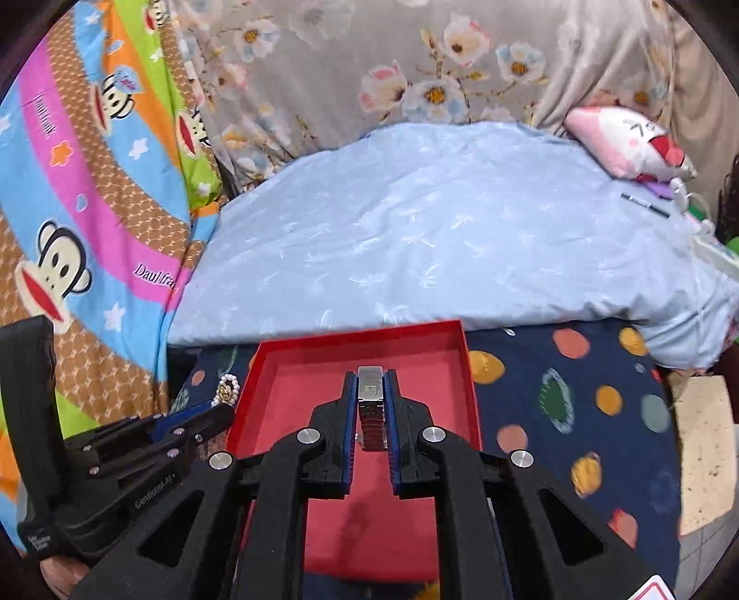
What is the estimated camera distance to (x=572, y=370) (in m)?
0.250

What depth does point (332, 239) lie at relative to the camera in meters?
0.491

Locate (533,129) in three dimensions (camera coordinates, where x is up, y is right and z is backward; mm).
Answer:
(610, 544, -702)

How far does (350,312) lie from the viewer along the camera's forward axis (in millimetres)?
354

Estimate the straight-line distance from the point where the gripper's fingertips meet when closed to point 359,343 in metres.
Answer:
0.191

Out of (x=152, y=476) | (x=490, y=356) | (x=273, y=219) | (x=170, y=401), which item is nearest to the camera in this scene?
(x=152, y=476)

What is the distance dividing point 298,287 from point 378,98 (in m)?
0.761

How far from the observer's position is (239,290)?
1.483 feet

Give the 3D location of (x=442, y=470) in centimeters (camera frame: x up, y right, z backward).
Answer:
(-4.2, 1.9, -6.6)

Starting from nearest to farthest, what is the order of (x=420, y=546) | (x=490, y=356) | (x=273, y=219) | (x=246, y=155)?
(x=420, y=546)
(x=490, y=356)
(x=273, y=219)
(x=246, y=155)

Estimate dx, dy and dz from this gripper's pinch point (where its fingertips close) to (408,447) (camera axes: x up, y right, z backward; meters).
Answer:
(-0.003, 0.010, 0.053)

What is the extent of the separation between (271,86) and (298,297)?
83.7cm

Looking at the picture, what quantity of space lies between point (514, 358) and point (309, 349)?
24.1 centimetres

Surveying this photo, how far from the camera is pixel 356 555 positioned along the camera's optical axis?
182 mm

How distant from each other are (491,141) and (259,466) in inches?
36.73

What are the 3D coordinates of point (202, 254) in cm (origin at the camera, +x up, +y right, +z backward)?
(14.2, -41.7, -61.3)

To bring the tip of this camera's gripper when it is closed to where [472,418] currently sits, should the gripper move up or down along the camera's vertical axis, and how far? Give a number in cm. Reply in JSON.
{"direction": "down", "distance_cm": 6.0}

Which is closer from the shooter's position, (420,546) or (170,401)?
(420,546)

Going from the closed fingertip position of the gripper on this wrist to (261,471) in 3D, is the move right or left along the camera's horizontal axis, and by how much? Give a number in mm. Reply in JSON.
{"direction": "left", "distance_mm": 32}

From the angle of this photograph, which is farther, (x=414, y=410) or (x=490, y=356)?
(x=490, y=356)

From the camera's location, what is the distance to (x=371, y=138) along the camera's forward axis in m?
0.866

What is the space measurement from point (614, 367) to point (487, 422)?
17.2 centimetres

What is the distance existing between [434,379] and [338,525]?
0.596 ft

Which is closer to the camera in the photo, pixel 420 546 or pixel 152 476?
pixel 152 476

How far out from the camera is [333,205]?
1.980 feet

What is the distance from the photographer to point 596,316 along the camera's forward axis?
0.891 ft

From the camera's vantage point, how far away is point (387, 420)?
9.0 cm
